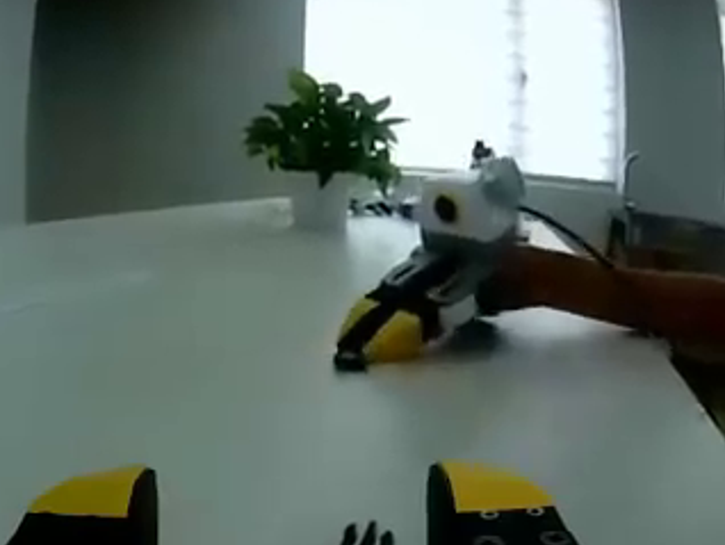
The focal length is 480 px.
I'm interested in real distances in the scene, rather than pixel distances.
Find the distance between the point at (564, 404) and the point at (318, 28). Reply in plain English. ~104.8 inches
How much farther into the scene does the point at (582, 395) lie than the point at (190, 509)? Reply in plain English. 5.1 inches more distance.
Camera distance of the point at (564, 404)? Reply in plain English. It's roughly 11.3 inches from the lens.
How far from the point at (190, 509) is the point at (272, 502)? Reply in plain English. Looks like 1.3 inches.
